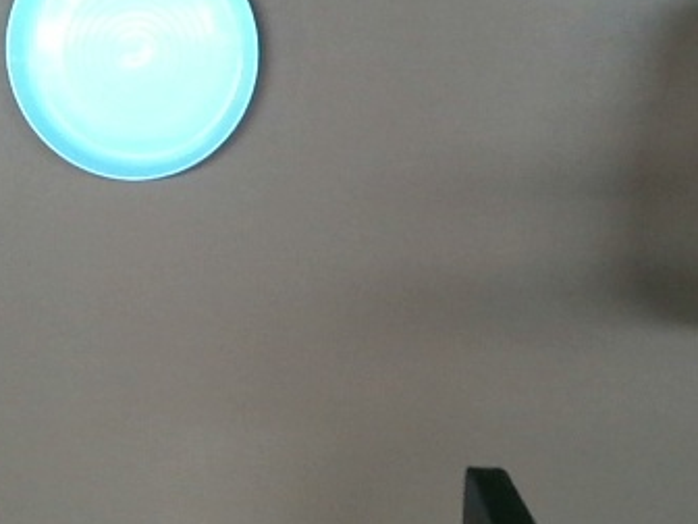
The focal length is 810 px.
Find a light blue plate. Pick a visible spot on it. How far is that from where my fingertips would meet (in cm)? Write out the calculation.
Where the fingertips would meet: at (226, 513), depth ≈ 16.4 cm
Light blue plate: at (133, 23), depth ≈ 59.2 cm
Forward = object depth − fingertip depth = 59.2 − 16.4 = 42.8 cm
Right of the fingertips ≈ -9.5 cm
Down from the fingertips ≈ -19.8 cm
Total distance = √(forward² + right² + down²) = √(42.8² + (-9.5)² + (-19.8)²) = 48.1 cm
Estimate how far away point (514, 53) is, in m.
0.596
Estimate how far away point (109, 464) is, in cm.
65.5
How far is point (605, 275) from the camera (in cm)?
62.0
